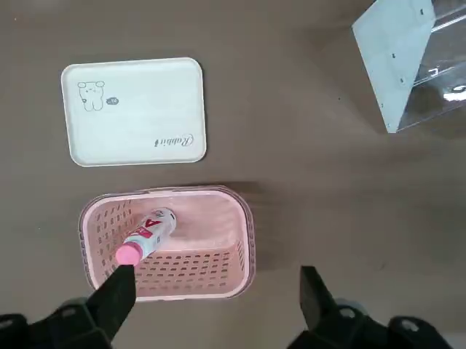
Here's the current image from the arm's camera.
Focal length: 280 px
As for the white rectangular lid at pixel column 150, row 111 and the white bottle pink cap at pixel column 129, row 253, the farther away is the white rectangular lid.
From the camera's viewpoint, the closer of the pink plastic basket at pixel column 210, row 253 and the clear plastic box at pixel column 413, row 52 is the clear plastic box.
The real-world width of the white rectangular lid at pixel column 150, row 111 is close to 22.0cm.
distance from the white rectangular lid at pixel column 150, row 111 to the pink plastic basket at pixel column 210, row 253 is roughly 34.1cm
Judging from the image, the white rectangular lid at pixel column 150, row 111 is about 31.0cm long.
